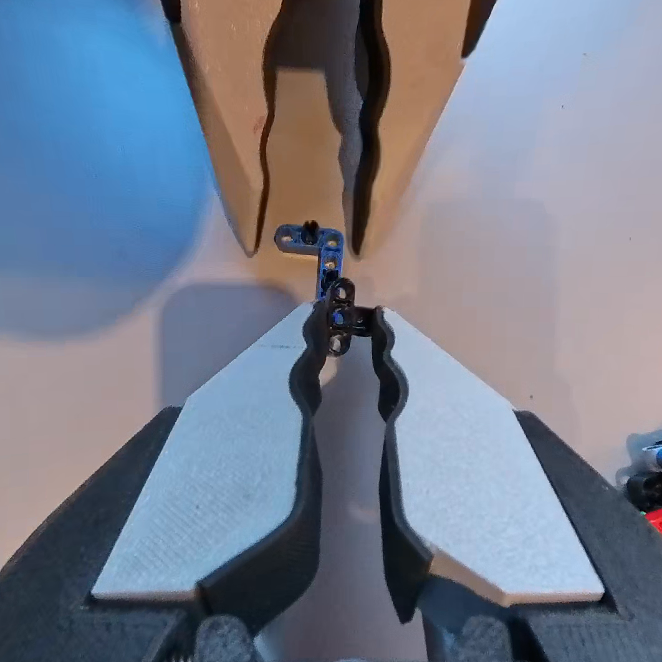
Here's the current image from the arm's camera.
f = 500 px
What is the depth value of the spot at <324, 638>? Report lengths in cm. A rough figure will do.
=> 15 centimeters.
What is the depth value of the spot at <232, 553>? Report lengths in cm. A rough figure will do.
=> 7 centimeters.
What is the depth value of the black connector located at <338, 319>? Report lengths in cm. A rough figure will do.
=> 15 centimeters.
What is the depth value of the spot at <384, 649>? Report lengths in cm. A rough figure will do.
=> 15 centimeters.
